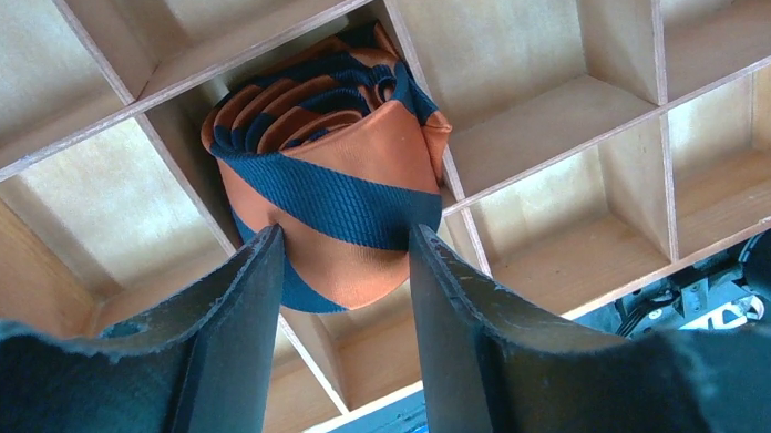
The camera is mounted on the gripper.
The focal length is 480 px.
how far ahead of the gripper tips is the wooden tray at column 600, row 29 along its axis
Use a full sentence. The approach-axis offset between the TCP and the wooden tray at column 600, row 29 is 8.7 cm.
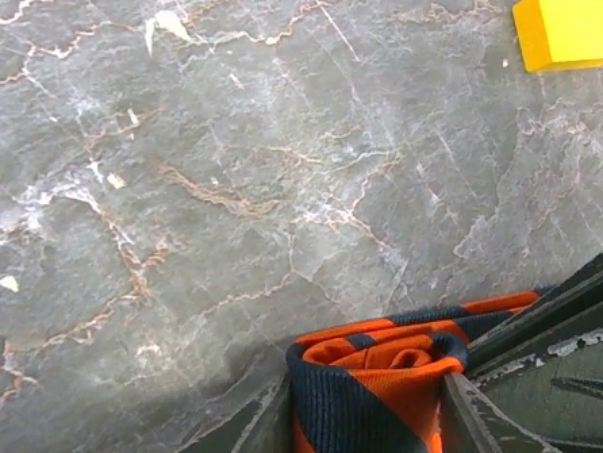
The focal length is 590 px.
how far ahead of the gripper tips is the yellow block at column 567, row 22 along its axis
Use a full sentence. The approach-axis offset between the TCP and the yellow block at column 567, row 22 is 13.9 cm.
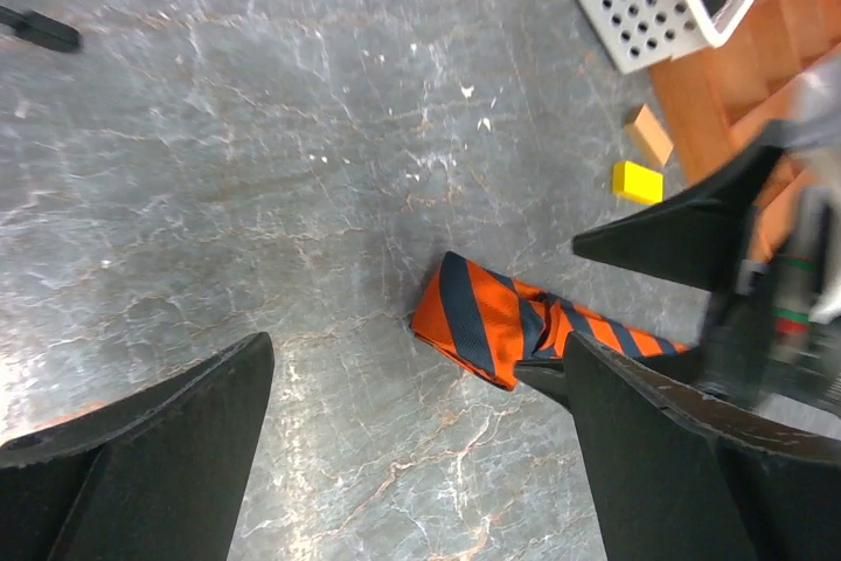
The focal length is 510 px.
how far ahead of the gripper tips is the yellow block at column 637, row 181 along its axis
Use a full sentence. The approach-axis offset between the TCP and the yellow block at column 637, row 181 is 24.3 cm.
